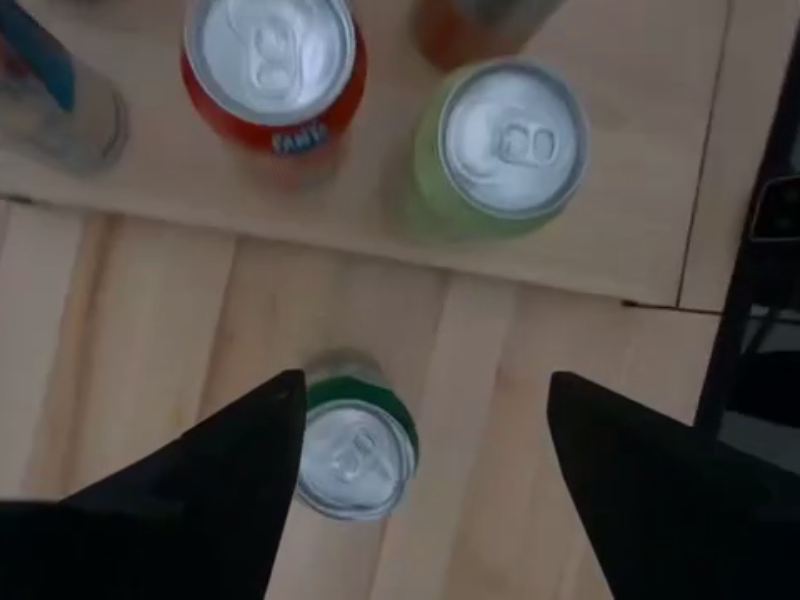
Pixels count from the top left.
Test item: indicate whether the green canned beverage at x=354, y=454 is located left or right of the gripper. Left
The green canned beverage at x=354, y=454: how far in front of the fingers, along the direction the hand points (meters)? 0.095 m
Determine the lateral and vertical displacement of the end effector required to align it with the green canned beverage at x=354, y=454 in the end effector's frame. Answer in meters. Left 0.022 m and down 0.081 m
